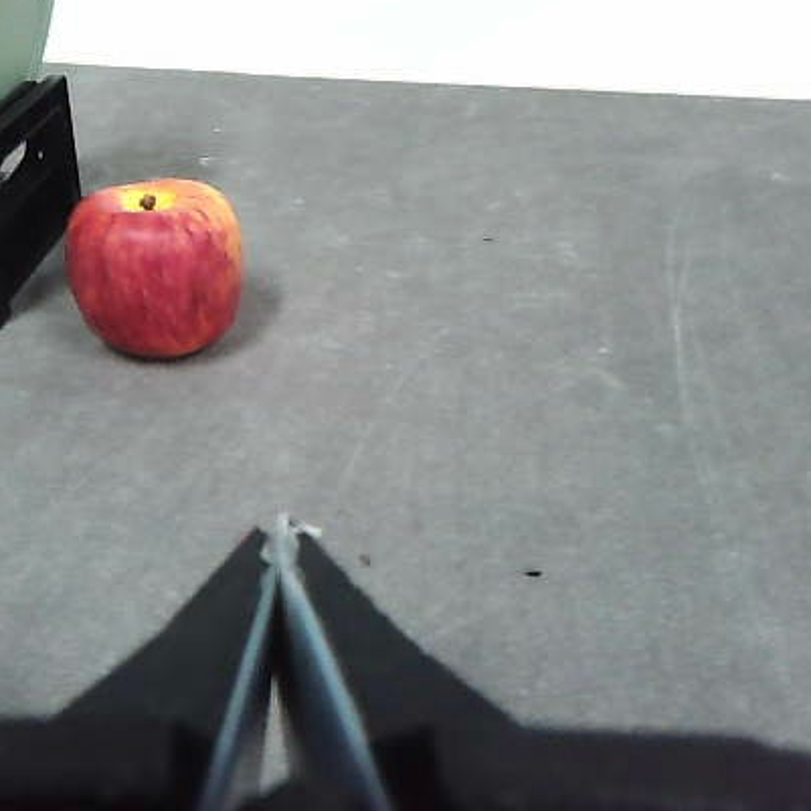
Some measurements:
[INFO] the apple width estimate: 2.7 inches
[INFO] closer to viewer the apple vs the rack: the apple
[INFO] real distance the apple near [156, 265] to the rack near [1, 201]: 3.8 inches
